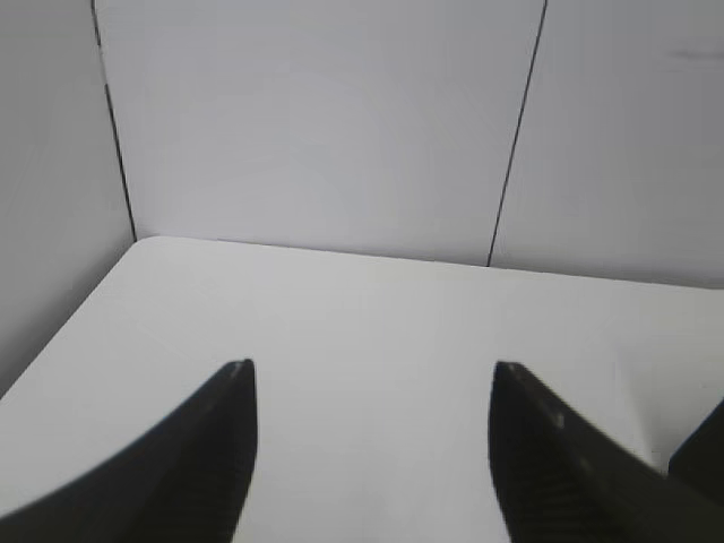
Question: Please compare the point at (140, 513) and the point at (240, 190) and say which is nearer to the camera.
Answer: The point at (140, 513) is nearer.

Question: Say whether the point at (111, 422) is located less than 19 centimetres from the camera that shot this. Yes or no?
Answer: no

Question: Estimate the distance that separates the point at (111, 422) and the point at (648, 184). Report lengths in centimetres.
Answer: My estimate is 50.8 centimetres.

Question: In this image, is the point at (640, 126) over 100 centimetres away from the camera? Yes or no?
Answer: no

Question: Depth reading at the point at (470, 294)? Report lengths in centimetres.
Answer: It's about 54.9 centimetres away.

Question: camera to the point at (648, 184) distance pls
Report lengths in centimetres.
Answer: Maybe 54.3 centimetres.

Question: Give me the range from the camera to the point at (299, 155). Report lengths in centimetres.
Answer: I'd estimate 57.5 centimetres.

